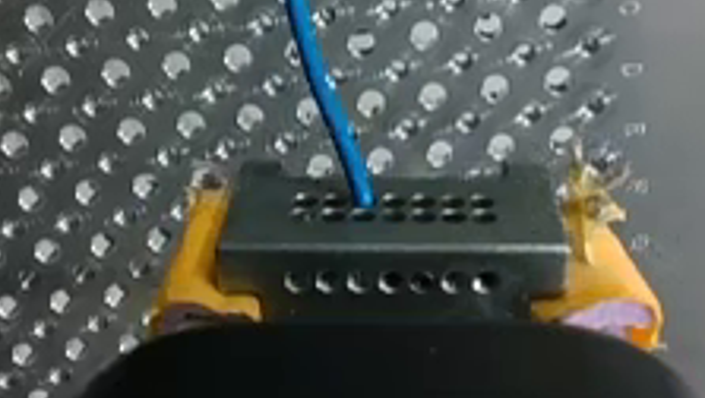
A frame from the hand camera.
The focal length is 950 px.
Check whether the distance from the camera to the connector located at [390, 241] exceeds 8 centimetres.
Yes.
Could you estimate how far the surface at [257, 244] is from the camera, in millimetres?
123 millimetres.
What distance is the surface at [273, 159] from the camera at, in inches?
12.6 inches.
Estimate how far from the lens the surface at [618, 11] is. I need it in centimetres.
28.9 centimetres.
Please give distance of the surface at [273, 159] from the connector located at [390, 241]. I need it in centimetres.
20.0 centimetres.
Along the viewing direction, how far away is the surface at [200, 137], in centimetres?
31.8 centimetres.
